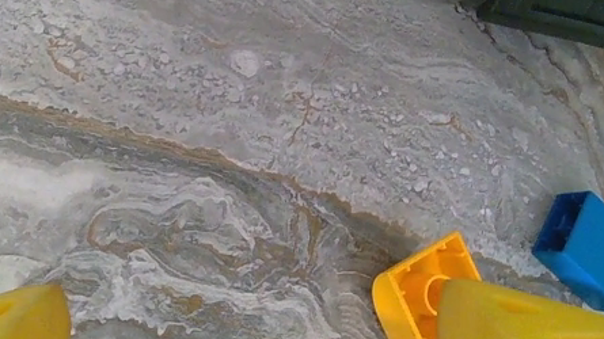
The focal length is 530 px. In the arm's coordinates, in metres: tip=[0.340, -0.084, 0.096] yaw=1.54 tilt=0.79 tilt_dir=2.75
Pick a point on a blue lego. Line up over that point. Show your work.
Blue lego: at (587, 246)
Where the gripper would land: (164, 293)
Gap right in the image ≈ 0.162 m
Gap up in the image ≈ 0.015 m
Image right, in the arm's axes = (cos(yaw), sin(yaw)) = (cos(1.54), sin(1.54)) = (0.031, 1.000)
Image up, in the arm's axes = (-sin(yaw), cos(yaw)) = (-1.000, 0.031)
Move = gap right × image right + gap up × image up = 0.162 × (0.031, 1.000) + 0.015 × (-1.000, 0.031) = (-0.010, 0.162) m
Goal = tip + move = (0.340, -0.084) + (-0.010, 0.162) = (0.330, 0.078) m
Length of the move = √((-0.010)² + 0.162²) = 0.162 m
Lined up before moving (within 0.02 m)? 0.162 ≥ 0.02, so no
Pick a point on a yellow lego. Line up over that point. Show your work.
Yellow lego: at (406, 293)
Where the gripper would land: (164, 293)
Gap right in the image ≈ 0.075 m
Gap up in the image ≈ -0.001 m
Image right, in the arm's axes = (cos(yaw), sin(yaw)) = (cos(1.54), sin(1.54)) = (0.031, 1.000)
Image up, in the arm's axes = (-sin(yaw), cos(yaw)) = (-1.000, 0.031)
Move = gap right × image right + gap up × image up = 0.075 × (0.031, 1.000) + (-0.001) × (-1.000, 0.031) = (0.003, 0.075) m
Goal = tip + move = (0.340, -0.084) + (0.003, 0.075) = (0.343, -0.009) m
Length of the move = √(0.003² + 0.075²) = 0.075 m
Lined up before moving (within 0.02 m)? 0.075 ≥ 0.02, so no
